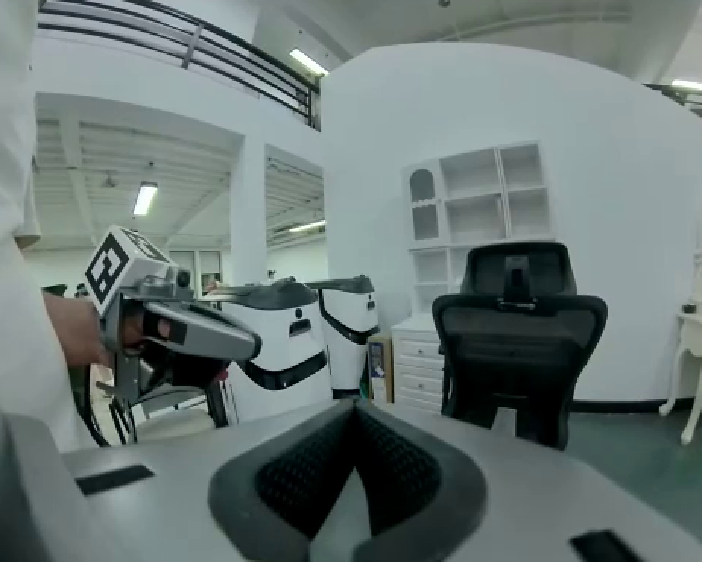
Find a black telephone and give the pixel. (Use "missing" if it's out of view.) missing
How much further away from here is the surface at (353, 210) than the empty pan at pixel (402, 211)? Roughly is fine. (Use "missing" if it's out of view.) missing
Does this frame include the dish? no
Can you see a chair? yes
